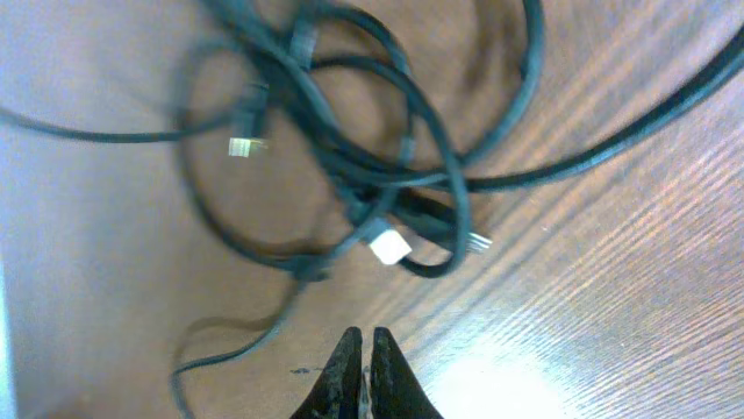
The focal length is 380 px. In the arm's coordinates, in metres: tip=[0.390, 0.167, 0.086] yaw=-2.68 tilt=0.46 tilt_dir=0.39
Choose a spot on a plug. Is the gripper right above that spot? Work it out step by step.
Plug: pixel (422, 213)
Spot straight below the gripper: (453, 223)
Error right in the image ≈ -0.016 m
Error up in the image ≈ -0.001 m
Image right, in the arm's axes = (cos(yaw), sin(yaw)) = (cos(-2.68), sin(-2.68)) = (-0.895, -0.445)
Image up, in the arm's axes = (-sin(yaw), cos(yaw)) = (0.445, -0.895)
Move = error right × image right + error up × image up = -0.016 × (-0.895, -0.445) + (-0.001) × (0.445, -0.895) = (0.014, 0.008) m
New position = tip + move = (0.390, 0.167) + (0.014, 0.008) = (0.404, 0.175) m
Distance to move = √(0.014² + 0.008²) = 0.016 m
Lined up (within 0.02 m)? 0.016 < 0.02, so yes
